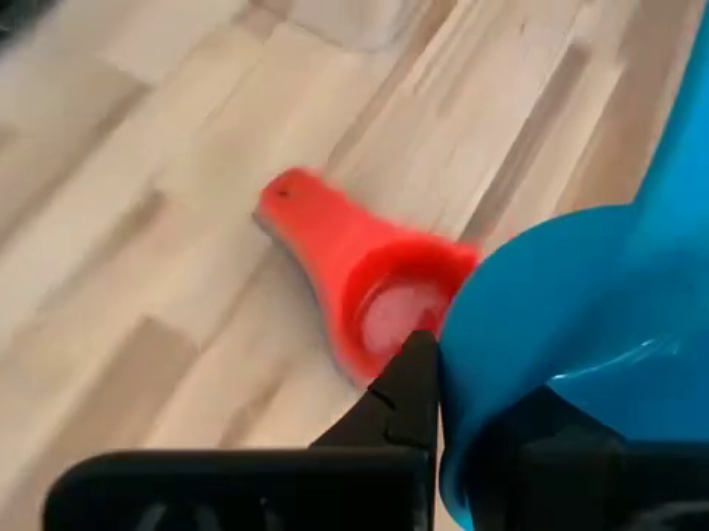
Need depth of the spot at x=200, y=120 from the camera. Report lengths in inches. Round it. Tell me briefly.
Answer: Relative to the camera, the spot at x=200, y=120 sits at a depth of 13 in.
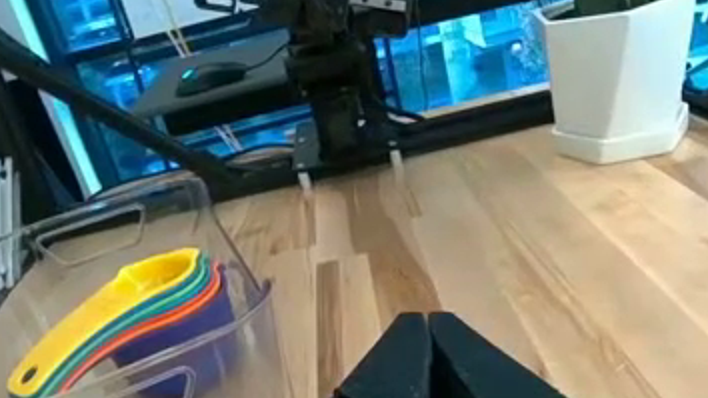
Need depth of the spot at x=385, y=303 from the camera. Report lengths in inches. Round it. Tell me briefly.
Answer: Relative to the camera, the spot at x=385, y=303 sits at a depth of 18 in.
